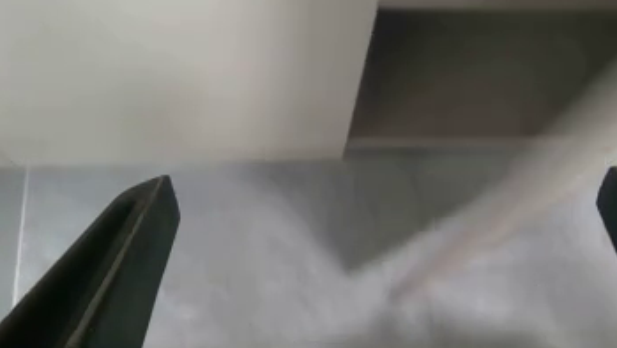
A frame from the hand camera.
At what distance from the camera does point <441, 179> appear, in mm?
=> 824 mm.
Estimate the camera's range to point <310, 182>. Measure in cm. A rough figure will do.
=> 82 cm.
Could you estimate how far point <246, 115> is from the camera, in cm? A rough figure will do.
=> 59 cm.
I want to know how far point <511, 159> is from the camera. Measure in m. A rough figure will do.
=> 0.84 m.
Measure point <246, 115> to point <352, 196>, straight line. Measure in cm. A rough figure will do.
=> 27 cm.
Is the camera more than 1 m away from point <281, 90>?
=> No.
